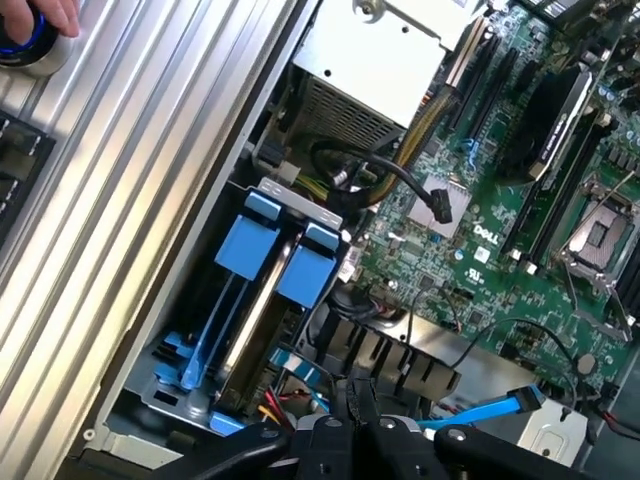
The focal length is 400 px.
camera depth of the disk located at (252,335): 19.9 centimeters
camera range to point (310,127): 26.2 centimeters
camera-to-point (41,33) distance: 29.2 centimeters
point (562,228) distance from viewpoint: 36.4 centimeters
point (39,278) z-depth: 32.5 centimeters
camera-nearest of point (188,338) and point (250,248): point (250,248)
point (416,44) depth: 18.6 centimeters
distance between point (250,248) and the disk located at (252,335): 4.5 centimeters
